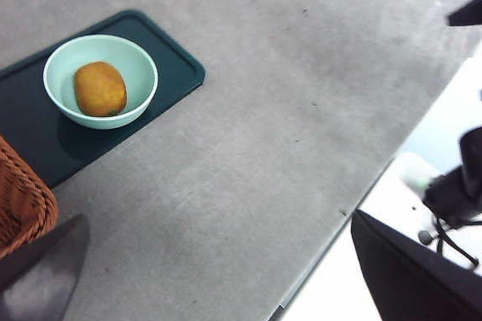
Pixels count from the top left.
Which horizontal direction in the frame leads the bowl at (126, 56) to the basket at (2, 205)?

left

Would you say the bowl at (126, 56) is narrower than 20 centimeters?

yep

which way does the bowl at (126, 56) move in the image to get to the basket at (2, 205), up or down?

down

Where the tray at (57, 147) currently is, that's where the bowl at (126, 56) should go; what's the move in the camera's left/right, up/down and forward/back directions? (in cm) A rough figure will do.

7 centimeters left, 11 centimeters down, 4 centimeters back

